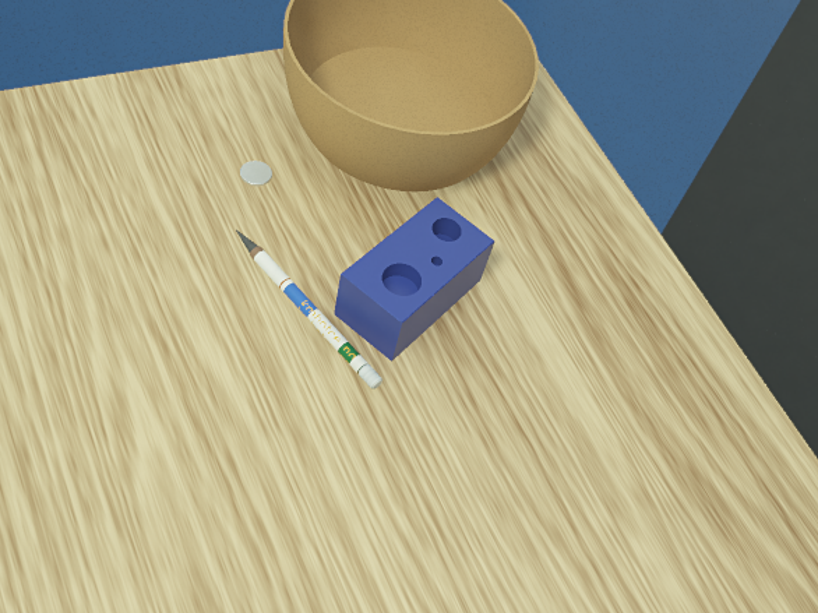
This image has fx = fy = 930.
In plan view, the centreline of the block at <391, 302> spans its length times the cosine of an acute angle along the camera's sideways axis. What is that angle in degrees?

About 49 degrees

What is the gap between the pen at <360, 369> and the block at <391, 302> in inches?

About 0.3 inches

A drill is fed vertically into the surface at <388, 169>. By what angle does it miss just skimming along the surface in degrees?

About 13 degrees

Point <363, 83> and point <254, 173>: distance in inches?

About 4.1 inches

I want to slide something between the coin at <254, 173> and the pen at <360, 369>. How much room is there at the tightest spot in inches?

About 1.4 inches

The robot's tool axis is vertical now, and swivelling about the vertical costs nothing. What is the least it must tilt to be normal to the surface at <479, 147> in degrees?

About 86 degrees

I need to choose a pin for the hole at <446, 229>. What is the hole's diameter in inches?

About 0.6 inches

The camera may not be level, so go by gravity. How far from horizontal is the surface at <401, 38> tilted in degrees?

About 67 degrees

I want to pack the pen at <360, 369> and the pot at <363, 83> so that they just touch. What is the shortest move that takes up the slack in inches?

About 2.8 inches

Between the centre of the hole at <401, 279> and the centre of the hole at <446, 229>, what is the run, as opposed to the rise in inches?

About 1.7 inches

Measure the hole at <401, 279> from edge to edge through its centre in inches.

About 0.8 inches

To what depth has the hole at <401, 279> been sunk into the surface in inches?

About 0.4 inches

